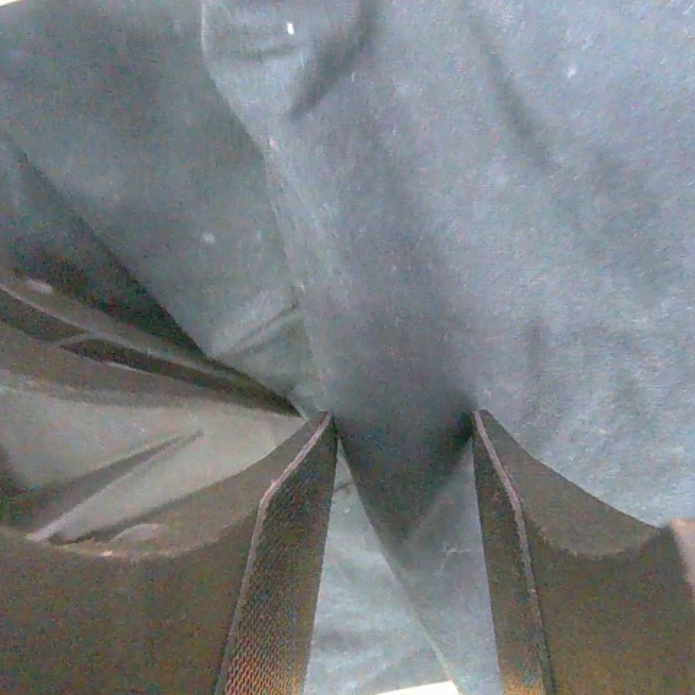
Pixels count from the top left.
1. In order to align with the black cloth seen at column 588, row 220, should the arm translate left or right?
Right
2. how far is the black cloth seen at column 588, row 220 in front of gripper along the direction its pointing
3.3 cm
